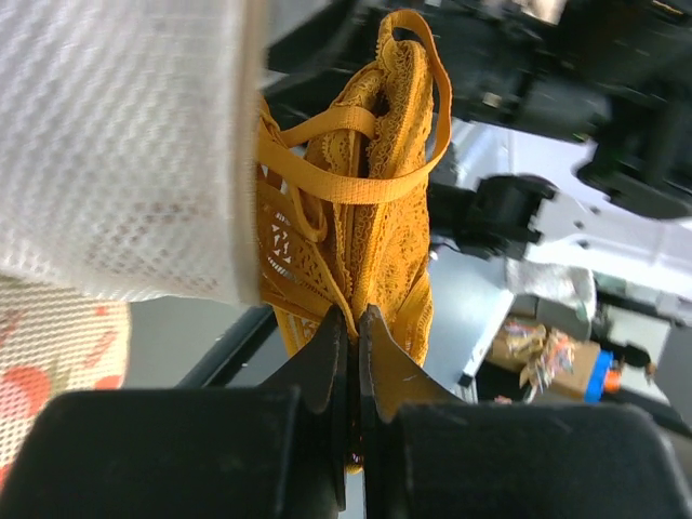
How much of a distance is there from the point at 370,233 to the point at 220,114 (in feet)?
0.178

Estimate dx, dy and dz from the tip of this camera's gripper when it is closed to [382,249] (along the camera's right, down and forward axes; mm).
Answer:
(9, -23, -10)

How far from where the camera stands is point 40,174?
10.4 centimetres

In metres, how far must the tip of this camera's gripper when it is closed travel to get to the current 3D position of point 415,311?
0.025

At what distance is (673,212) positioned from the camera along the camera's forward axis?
0.228m

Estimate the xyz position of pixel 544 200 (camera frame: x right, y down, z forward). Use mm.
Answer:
(192, -60, 419)

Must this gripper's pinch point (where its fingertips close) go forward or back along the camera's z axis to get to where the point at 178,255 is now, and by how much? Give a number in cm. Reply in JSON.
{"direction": "back", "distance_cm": 3.1}

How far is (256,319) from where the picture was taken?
368mm

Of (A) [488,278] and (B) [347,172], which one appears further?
(A) [488,278]

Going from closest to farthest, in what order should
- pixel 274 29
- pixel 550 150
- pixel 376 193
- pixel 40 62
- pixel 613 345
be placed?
pixel 40 62 → pixel 376 193 → pixel 274 29 → pixel 550 150 → pixel 613 345

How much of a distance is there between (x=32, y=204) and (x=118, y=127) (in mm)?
31

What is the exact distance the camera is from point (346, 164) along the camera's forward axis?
5.29 inches

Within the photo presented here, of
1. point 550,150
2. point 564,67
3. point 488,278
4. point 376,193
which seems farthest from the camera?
point 488,278

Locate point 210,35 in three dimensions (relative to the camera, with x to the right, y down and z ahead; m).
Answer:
(-0.034, -0.055, 0.102)

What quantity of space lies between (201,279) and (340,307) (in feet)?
0.137

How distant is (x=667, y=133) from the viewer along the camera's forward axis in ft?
0.665

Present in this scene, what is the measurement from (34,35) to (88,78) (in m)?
0.013

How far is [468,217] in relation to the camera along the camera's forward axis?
452mm

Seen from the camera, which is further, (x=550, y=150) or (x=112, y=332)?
(x=550, y=150)

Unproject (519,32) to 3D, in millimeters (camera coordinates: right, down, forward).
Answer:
(84, -114, 210)

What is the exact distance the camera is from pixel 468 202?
18.23 inches

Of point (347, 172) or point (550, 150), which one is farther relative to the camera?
point (550, 150)

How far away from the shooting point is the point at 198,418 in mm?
33

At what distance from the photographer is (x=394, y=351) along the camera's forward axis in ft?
0.324

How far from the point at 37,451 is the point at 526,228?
1.426 feet

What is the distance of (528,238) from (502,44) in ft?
0.790

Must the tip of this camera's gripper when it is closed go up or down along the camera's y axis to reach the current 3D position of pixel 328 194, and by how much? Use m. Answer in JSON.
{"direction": "up", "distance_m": 0.038}
